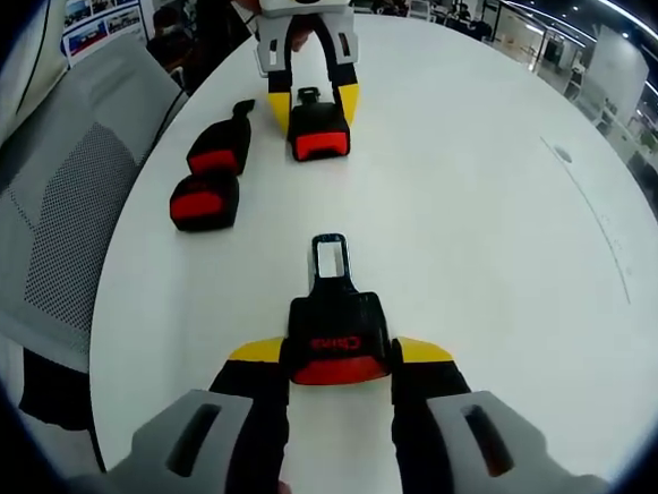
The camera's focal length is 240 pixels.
Q: What's the 3D distance the point at (356, 414) to the point at (433, 301), in mm? No need to be exact.
A: 83
Q: What's the as-the-crow-flies distance from the point at (208, 380) to the point at (515, 343), in mm? No need to be exact.
A: 203
Q: Find the difference in distance from the camera, the point at (394, 91) versus the point at (244, 171). Give it in mm. No need to be exact.
A: 91
Q: Of the point at (433, 301) and the point at (356, 414), which has the smaller depth?
A: point at (356, 414)
Q: Depth of the point at (515, 343) from the viewer, in mm? No need to be exact.
A: 120
Q: Find the distance between the point at (244, 171) and the point at (394, 91). Give it in mm. No need to be exact.
A: 258
